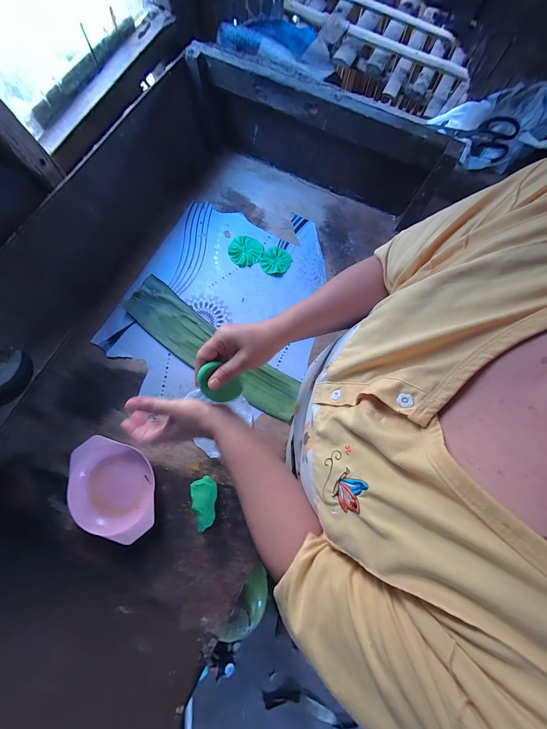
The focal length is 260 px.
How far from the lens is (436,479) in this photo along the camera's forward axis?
16.9 cm

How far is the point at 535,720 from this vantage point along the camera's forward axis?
0.106m

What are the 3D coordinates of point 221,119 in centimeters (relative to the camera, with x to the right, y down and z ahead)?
(-11.5, -54.0, 58.3)

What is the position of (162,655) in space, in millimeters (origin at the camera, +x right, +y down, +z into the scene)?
(-164, 428, 390)

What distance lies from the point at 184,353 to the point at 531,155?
2.620 ft

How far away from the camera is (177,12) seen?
0.542m

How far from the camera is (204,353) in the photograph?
0.318 metres

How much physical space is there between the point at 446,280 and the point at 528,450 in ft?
0.461

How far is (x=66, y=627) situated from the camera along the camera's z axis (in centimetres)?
36.4

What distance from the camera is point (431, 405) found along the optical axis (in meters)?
0.203

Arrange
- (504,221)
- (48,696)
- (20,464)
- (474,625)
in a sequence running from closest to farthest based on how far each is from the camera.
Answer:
(474,625) < (504,221) < (48,696) < (20,464)

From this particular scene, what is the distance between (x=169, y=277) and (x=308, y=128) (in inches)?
16.31

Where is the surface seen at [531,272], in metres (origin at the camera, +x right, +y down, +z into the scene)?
(0.175, -0.062, 0.179)

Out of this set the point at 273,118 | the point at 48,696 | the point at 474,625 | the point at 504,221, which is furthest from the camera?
the point at 273,118

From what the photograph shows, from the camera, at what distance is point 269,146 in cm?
61.2

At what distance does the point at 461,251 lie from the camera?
225 millimetres

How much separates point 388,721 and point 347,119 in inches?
28.89

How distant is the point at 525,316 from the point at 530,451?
0.280 feet

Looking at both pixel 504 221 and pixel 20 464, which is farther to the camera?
pixel 20 464

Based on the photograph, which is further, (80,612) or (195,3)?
(195,3)

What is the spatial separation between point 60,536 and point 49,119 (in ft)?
2.436

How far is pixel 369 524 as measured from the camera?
194 mm

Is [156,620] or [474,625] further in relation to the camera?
[156,620]
